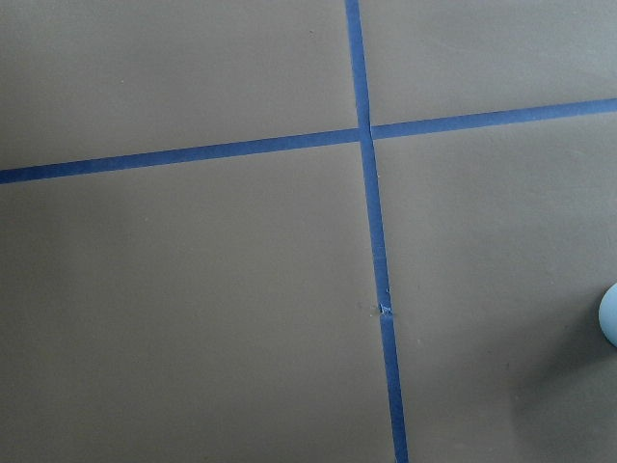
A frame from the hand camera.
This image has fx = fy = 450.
Q: Please report the distance between the lens and the surface at (416, 123). Report lengths in centimeters. A rough figure will do. Reply in plain English.
A: Close to 33cm.
Q: Please report the distance between the lens and the surface at (484, 23). Report lengths in centimeters. A rough figure will do. Reply in plain English.
A: Close to 33cm.
Q: Please report the distance between the lens and the surface at (597, 31). Report lengths in centimeters. A rough figure will do. Reply in plain English.
A: Close to 33cm.
Q: Please report the distance between the lens and the surface at (180, 146). Report lengths in centimeters. A rough figure will do. Reply in plain English.
A: Close to 33cm.
Q: Please report the distance between the lens and the surface at (380, 336). Report lengths in centimeters. A rough figure will do. Reply in plain English.
A: Close to 34cm.
Q: Please report the distance between the lens and the surface at (463, 186). Report lengths in centimeters. A rough figure will do. Reply in plain English.
A: Close to 33cm.
Q: Is the surface at (453, 385) less than 15cm out from the lens? Return a boolean.
A: False
Q: How far apart, point to point, are the surface at (380, 336) and the surface at (453, 385)? Report lengths in centimeters. A rough figure will do. Reply in plain English.
A: Roughly 7cm in a straight line.
